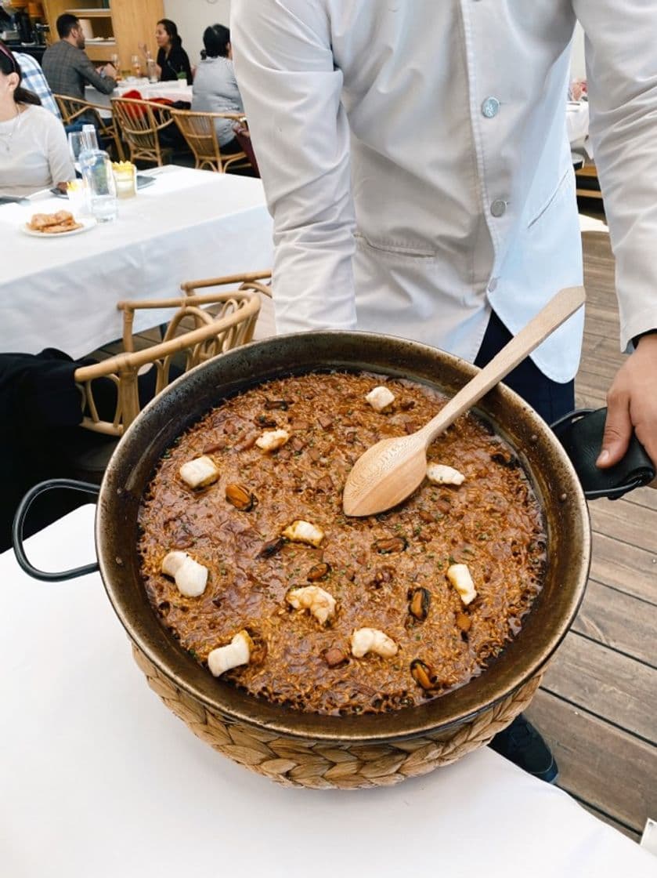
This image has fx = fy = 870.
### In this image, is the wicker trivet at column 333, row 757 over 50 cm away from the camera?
Yes

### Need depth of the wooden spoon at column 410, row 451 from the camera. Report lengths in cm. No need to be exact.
Approx. 78 cm

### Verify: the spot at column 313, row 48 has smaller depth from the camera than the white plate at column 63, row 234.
Yes

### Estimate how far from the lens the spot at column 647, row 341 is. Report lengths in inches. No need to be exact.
Approx. 32 in

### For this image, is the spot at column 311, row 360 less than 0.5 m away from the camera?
No

